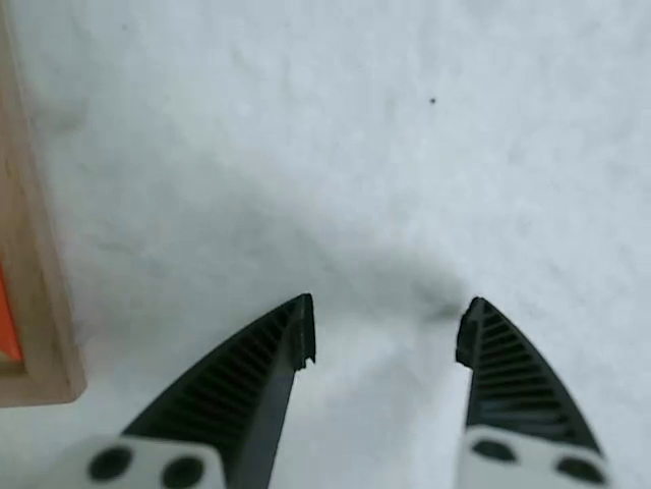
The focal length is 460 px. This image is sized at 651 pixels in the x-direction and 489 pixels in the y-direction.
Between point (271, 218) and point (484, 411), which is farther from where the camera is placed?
point (271, 218)

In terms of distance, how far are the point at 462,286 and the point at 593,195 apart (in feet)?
0.138

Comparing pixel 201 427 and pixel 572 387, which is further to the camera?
pixel 572 387

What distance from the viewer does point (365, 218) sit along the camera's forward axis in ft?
0.396

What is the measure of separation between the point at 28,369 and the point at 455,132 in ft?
0.406

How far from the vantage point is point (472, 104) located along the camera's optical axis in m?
0.114

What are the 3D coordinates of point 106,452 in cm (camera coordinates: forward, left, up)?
(7.2, 3.6, -3.3)

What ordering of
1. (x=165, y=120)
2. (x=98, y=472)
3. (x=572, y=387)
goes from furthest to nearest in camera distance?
(x=572, y=387) > (x=165, y=120) > (x=98, y=472)

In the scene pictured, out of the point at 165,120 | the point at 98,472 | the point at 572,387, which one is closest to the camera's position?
the point at 98,472

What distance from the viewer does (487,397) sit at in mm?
89

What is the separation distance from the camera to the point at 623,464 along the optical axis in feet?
0.491

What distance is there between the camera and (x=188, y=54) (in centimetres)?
10.6

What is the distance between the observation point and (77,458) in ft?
0.232

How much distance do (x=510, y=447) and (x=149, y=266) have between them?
94 mm

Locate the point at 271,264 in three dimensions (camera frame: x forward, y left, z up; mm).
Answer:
(123, 17, -5)

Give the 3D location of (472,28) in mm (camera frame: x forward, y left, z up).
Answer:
(109, -32, 51)

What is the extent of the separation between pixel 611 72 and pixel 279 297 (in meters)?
0.102

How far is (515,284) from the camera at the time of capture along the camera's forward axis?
0.423 feet

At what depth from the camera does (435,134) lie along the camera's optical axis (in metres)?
0.116

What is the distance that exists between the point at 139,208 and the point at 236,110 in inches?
1.37

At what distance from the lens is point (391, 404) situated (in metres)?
0.137

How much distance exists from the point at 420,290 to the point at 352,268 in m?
0.020
